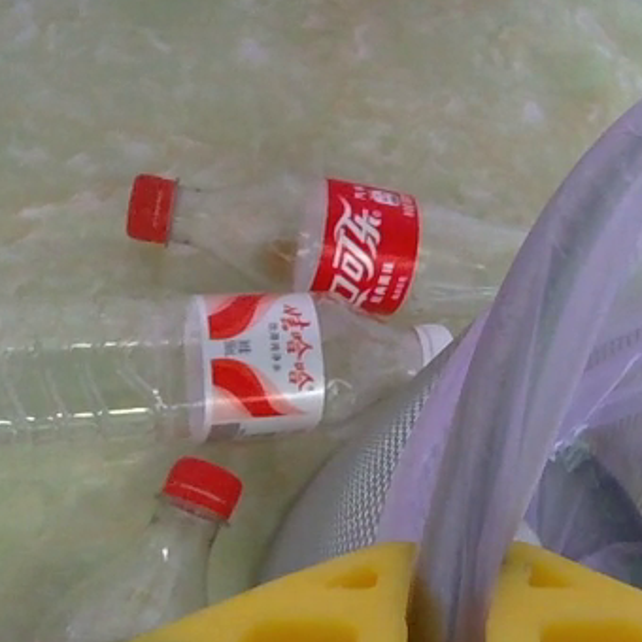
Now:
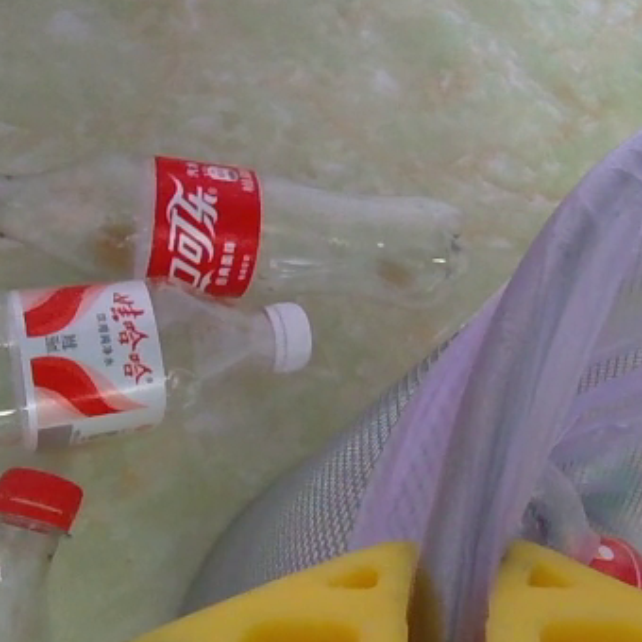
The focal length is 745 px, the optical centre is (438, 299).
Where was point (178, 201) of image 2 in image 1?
[345, 221]
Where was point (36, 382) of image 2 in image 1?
[214, 381]
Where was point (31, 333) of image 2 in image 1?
[212, 335]
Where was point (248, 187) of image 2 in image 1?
[408, 212]
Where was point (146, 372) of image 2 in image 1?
[308, 381]
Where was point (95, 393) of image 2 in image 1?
[262, 396]
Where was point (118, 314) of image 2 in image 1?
[287, 324]
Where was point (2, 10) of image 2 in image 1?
[196, 35]
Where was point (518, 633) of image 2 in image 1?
on the gripper
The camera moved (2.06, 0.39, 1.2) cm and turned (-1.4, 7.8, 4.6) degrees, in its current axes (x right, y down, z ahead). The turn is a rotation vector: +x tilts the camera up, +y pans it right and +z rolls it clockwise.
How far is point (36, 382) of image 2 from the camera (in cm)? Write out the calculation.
Same point in image 1: (214, 381)
Lens distortion: small
Without the rotation = (214, 381) rotated by (1.4, -7.8, -4.6) degrees = (106, 389)
Disparity in x = 106 - 36 = 70 px
Pixels from centre = 106 - 438 = -332 px
Depth = (focal length * move right - pixels from centre * move ahead) / disparity = (745 * 2.06 - (-332) * 1.2) / 70 = (1534.7 - (-398.4)) / 70 = 1933.1 / 70 = 27.6 cm
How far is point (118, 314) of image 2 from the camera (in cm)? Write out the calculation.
Same point in image 1: (287, 324)
Lens distortion: small
Without the rotation = (287, 324) rotated by (1.4, -7.8, -4.6) degrees = (180, 323)
Disparity in x = 180 - 118 = 62 px
Pixels from centre = 180 - 438 = -258 px
Depth = (focal length * move right - pixels from centre * move ahead) / disparity = (745 * 2.06 - (-258) * 1.2) / 62 = (1534.7 - (-309.6)) / 62 = 1844.3 / 62 = 29.7 cm
